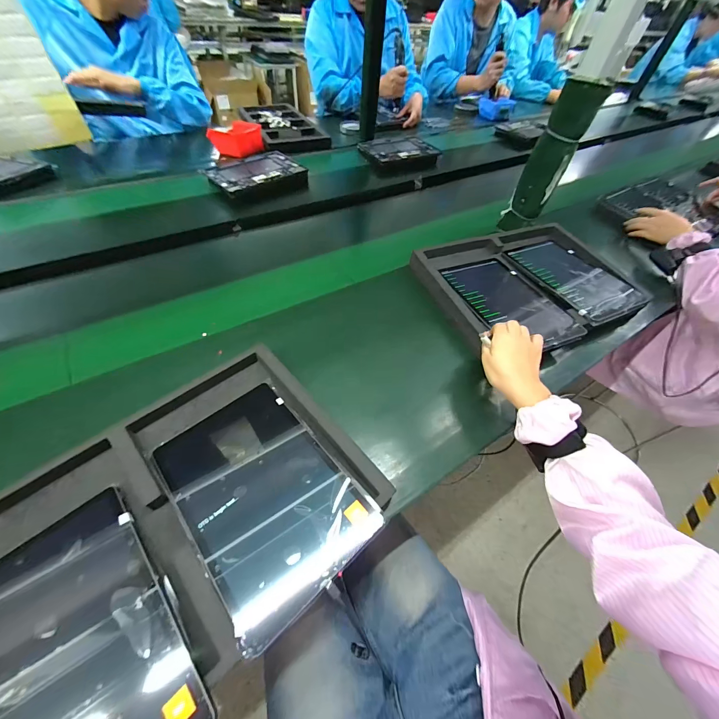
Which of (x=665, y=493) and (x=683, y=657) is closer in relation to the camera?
(x=683, y=657)

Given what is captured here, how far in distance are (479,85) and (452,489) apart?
175.6 cm

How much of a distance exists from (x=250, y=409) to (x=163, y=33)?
1294mm

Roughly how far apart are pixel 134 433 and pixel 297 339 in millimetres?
273

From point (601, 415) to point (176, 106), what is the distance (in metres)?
2.155

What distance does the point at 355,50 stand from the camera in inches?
46.68

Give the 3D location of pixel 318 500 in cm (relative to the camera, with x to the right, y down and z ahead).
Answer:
(-4.8, 16.5, 35.3)

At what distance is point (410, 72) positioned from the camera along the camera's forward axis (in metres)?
1.275

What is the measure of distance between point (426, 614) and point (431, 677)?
0.220ft

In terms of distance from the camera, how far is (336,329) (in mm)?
575

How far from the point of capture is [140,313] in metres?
0.624

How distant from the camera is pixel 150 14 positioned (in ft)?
3.155

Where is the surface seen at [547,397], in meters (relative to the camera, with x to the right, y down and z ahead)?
(0.245, 0.049, 0.394)

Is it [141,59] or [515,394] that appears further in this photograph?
[141,59]

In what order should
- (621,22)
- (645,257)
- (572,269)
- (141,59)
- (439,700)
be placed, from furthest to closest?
(141,59) → (645,257) → (572,269) → (621,22) → (439,700)

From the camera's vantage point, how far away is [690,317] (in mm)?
710

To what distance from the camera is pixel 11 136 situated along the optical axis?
10.21 inches

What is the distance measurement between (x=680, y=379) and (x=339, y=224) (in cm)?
125.6

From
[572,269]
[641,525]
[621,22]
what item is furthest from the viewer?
[572,269]

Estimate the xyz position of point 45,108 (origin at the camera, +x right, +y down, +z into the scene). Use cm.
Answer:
(-26.5, -21.2, 25.5)

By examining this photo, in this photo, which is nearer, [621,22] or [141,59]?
[621,22]

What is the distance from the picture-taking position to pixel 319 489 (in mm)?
359

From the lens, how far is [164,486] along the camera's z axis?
0.353 meters
